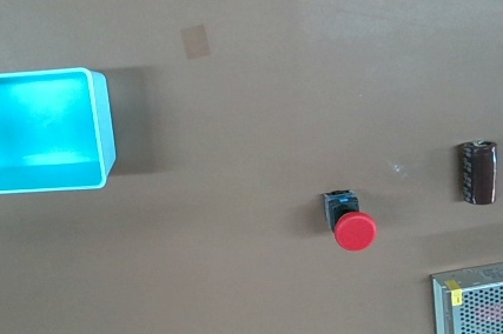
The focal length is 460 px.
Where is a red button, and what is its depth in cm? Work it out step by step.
Location: (355, 233)
Endpoints: (333, 231), (376, 231)
Size in the image = 376 - 333 = 43 px
Actual size ≈ 3.9 cm
Depth = focal length * actual size / size in the image = 460 * 3.9 / 43 = 41.7 cm
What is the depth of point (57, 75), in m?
0.449
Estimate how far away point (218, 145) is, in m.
0.476
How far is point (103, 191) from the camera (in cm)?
49.2
